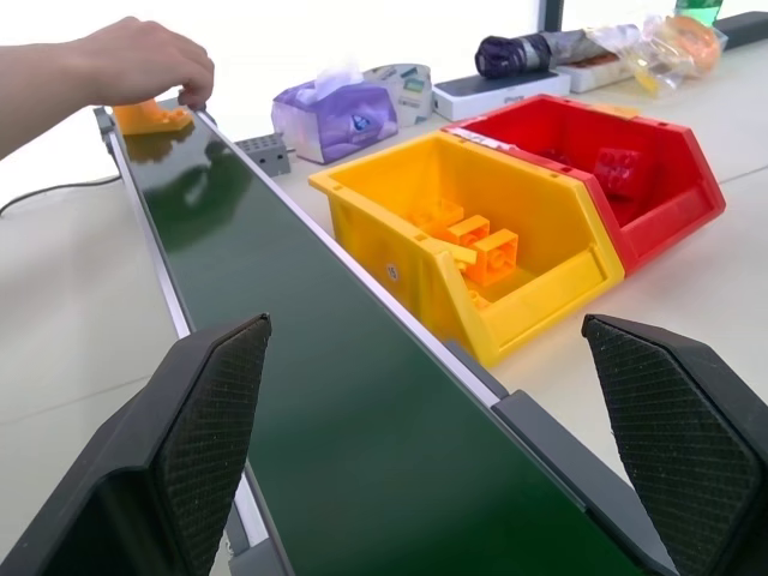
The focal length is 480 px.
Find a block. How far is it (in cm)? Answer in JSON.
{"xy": [149, 118], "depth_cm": 47.5}
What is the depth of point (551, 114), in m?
0.42
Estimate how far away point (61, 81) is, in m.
0.33
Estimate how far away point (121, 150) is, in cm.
44.3
